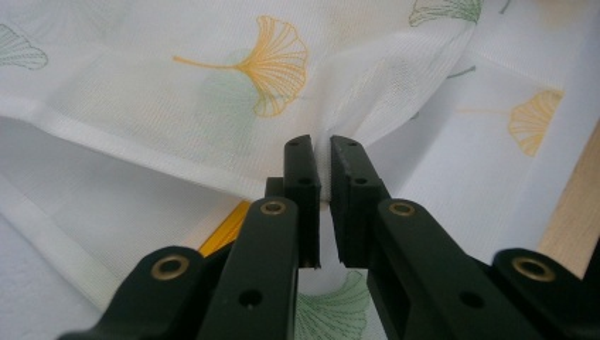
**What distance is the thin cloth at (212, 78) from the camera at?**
6.1 inches

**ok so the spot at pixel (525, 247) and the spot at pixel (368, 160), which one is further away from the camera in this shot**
the spot at pixel (525, 247)

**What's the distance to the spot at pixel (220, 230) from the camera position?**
5.2 inches

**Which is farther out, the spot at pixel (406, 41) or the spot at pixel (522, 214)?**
the spot at pixel (522, 214)

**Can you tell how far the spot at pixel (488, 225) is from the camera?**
5.6 inches

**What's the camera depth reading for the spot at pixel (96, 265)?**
4.9 inches

